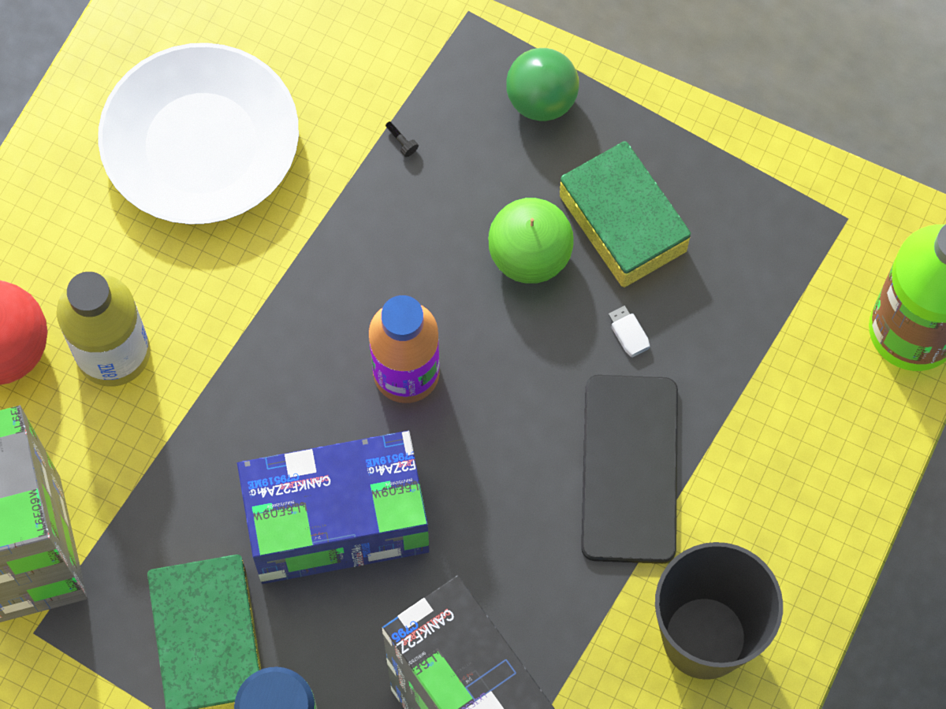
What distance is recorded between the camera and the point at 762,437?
1712 mm

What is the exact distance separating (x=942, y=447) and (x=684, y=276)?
883mm

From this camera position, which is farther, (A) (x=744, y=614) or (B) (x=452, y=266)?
(B) (x=452, y=266)

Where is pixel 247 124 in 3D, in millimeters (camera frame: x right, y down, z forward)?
(-177, -180, 1797)

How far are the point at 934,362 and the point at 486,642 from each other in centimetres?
46.1

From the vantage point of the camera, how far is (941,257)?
5.209 feet

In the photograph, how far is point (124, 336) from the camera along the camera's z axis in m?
1.652

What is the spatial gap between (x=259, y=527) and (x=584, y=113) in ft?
1.437

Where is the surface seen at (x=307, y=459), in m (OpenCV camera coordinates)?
(-0.117, 0.075, 1.626)

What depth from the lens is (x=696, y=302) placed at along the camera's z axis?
68.87 inches

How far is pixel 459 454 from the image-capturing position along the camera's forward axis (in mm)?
1706

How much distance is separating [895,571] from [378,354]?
3.377 ft

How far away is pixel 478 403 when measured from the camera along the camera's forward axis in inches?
67.73

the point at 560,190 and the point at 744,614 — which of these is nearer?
the point at 744,614

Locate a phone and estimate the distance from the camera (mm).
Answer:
[630,469], 1694 mm

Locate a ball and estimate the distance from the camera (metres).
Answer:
(542, 84), 1.754 metres

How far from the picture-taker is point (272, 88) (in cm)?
179.1

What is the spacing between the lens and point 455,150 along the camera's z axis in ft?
5.885
